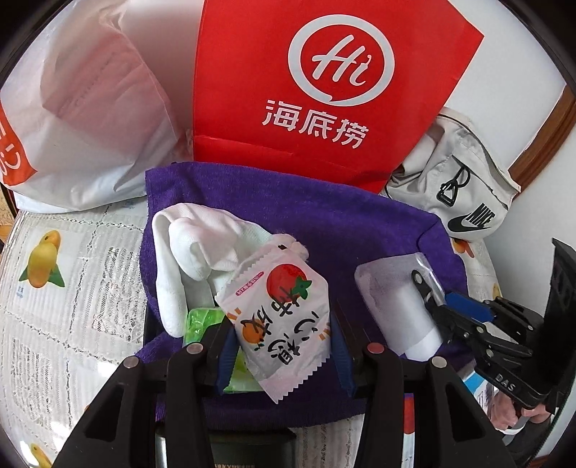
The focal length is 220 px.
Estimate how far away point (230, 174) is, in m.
0.191
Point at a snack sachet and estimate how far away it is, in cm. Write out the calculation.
Location: (281, 317)
Edges: (239, 345), (326, 281)
Size in pixels = √((326 - 239)² + (345 - 281)²) = 108 px
Physical size ≈ 5.4 cm
Depth = focal length × physical size / size in pixels = 220 × 5.4 / 108 = 11.0 cm
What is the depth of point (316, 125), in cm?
17.4
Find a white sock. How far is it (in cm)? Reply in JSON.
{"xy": [194, 248], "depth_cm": 10.8}
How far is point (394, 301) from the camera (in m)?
0.177
